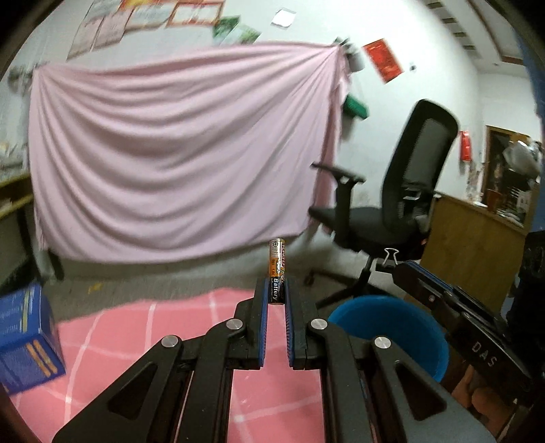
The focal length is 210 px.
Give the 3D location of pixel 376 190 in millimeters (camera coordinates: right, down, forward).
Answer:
(697, -270, 1275)

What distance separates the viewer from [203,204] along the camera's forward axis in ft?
3.089

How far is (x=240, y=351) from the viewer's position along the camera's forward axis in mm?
68

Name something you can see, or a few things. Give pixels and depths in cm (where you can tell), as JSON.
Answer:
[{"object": "wooden cabinet", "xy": [477, 245]}, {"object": "blue box", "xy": [26, 337]}, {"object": "pink sheet", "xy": [177, 160], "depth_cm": 82.6}, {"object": "black office chair", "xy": [392, 208], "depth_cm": 55.3}, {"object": "pink checked cloth", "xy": [143, 327], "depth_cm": 23.5}, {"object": "blue bin", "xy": [385, 327], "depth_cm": 39.0}]

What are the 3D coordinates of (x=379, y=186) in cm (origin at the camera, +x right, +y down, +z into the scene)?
(71.5, -29.4, 127.0)

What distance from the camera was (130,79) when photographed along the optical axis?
0.575 metres

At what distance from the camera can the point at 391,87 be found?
3.392ft

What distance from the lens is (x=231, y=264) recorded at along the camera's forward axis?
1.148 m

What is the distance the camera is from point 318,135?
39.68 inches

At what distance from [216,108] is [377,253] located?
0.879m

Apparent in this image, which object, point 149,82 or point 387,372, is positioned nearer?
point 387,372

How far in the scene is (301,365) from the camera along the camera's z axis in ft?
0.213

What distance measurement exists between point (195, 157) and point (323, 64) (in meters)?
0.852

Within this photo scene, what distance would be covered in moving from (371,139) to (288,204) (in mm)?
686

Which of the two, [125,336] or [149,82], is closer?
[125,336]

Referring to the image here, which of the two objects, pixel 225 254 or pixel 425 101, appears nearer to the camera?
pixel 425 101

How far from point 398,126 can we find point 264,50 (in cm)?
102.6

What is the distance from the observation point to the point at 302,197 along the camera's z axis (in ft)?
3.630
